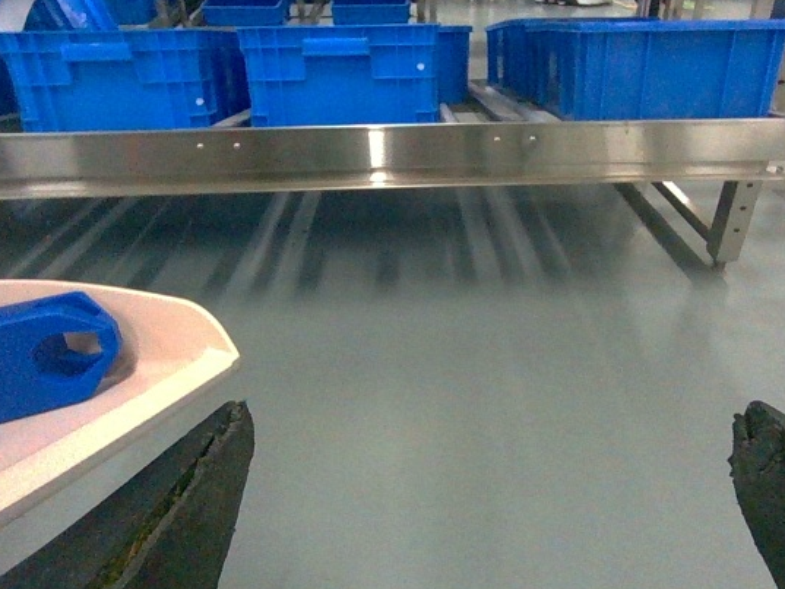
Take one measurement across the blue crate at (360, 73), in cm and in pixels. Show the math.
Real size ≈ 29.4 cm
Opposite edges: (248, 77), (435, 72)
Apparent size = √((435 - 248)² + (77 - 72)²) = 187 px
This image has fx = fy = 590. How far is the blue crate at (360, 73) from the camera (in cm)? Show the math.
Distance = focal length × real size / apparent size = 590 × 29.4 / 187 = 92.8 cm
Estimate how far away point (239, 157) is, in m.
0.91
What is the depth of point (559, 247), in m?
1.34
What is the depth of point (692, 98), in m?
0.94
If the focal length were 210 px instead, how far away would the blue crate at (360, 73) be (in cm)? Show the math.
Distance = focal length × real size / apparent size = 210 × 29.4 / 187 = 33.0 cm
